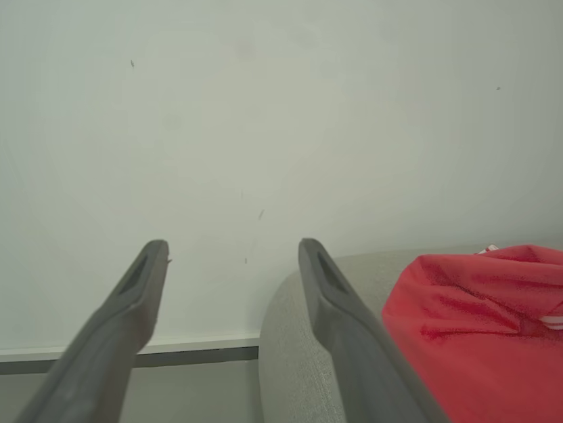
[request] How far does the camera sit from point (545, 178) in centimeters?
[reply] Around 60.8 cm
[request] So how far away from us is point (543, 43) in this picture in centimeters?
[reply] Around 52.0 cm
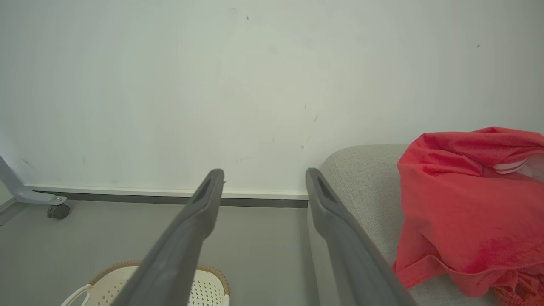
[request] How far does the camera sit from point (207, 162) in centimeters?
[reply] Around 67.5 cm
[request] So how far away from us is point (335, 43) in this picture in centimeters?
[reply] Around 47.9 cm
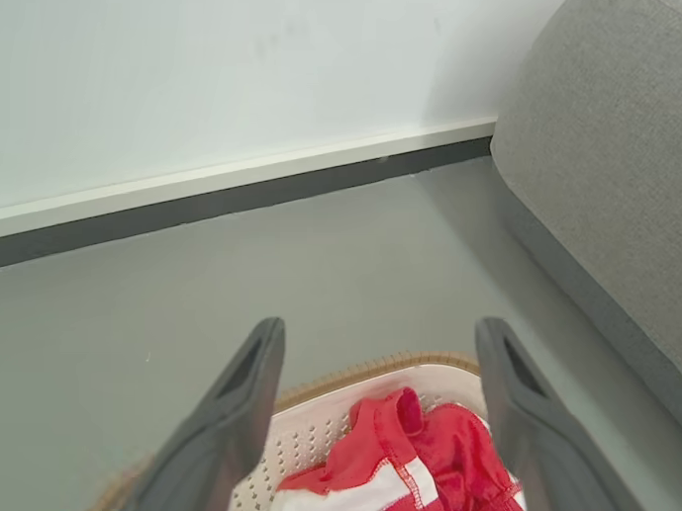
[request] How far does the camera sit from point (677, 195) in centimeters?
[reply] Around 35.9 cm
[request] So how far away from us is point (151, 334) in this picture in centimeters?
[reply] Around 48.0 cm
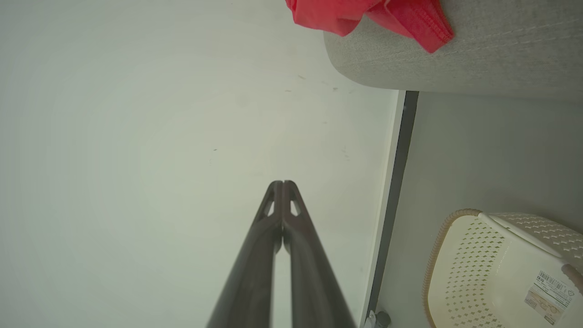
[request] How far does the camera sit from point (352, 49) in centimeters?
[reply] Around 31.6 cm
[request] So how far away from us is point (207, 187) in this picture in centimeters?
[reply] Around 66.2 cm
